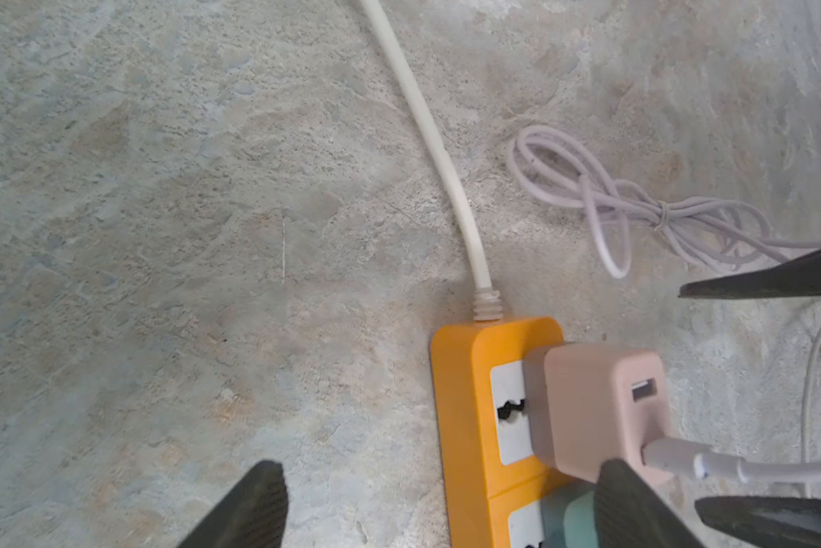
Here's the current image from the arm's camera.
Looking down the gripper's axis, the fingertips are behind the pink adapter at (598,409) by 0.054m.
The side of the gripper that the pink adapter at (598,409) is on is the right.
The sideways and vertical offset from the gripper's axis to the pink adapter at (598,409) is 0.053m to the right and 0.043m down.
